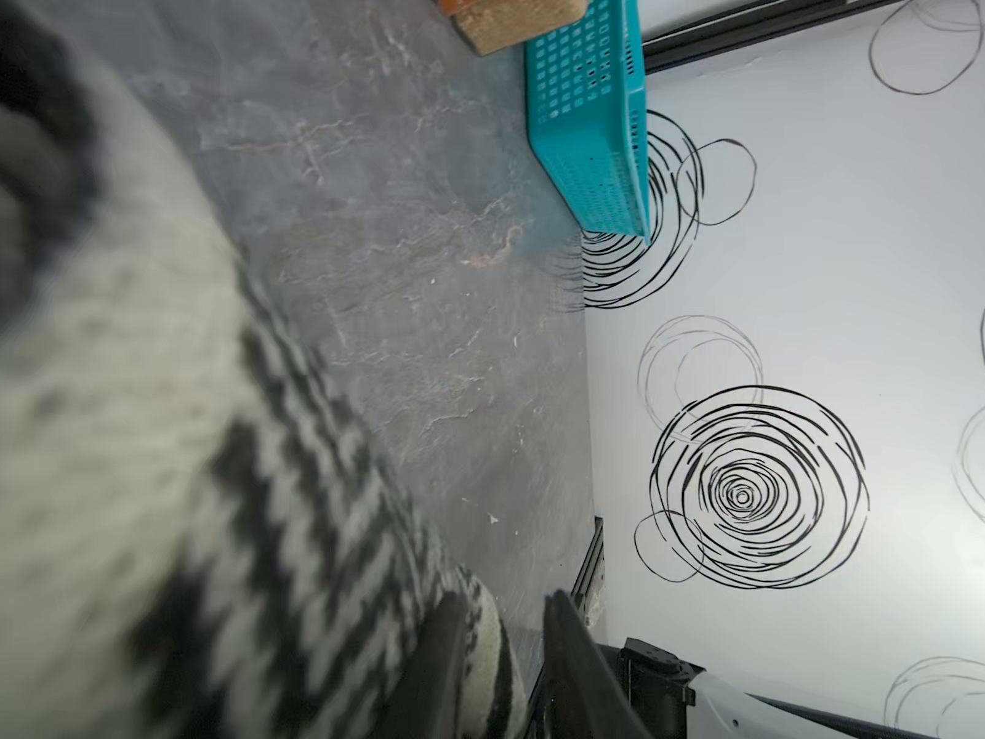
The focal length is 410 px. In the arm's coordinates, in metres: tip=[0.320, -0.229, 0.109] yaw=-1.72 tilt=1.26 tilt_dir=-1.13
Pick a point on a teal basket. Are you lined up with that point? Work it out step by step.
Teal basket: pixel (586, 128)
Where the gripper would land, going straight down: (215, 554)
Gap right in the picture ≈ 0.279 m
Gap up in the picture ≈ 0.291 m
Picture right, in the arm's axes = (cos(yaw), sin(yaw)) = (cos(-1.72), sin(-1.72)) = (-0.149, -0.989)
Picture up, in the arm's axes = (-sin(yaw), cos(yaw)) = (0.989, -0.149)
Move = gap right · picture right + gap up · picture up = 0.279 · (-0.149, -0.989) + 0.291 · (0.989, -0.149) = (0.246, -0.319) m
Goal = tip + move = (0.320, -0.229) + (0.246, -0.319) = (0.566, -0.548) m
Length of the move = √(0.246² + (-0.319)²) = 0.403 m
Lined up (within 0.02 m)? 0.403 ≥ 0.02, so no
